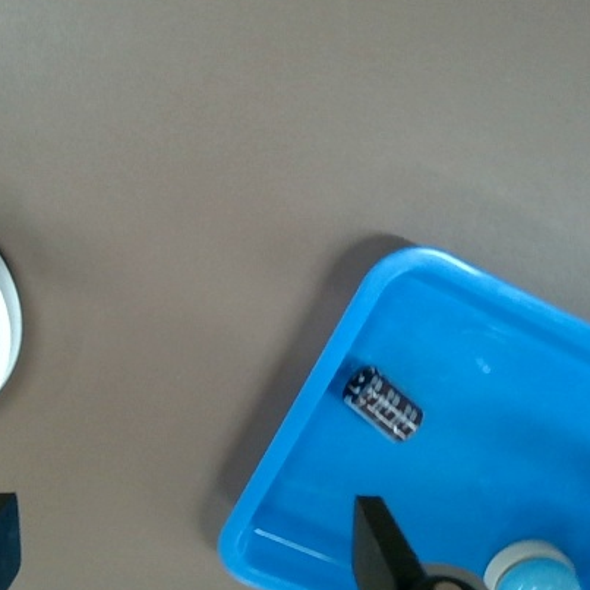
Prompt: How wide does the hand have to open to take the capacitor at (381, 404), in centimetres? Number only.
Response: 2.7

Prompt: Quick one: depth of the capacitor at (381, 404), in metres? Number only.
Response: 0.359

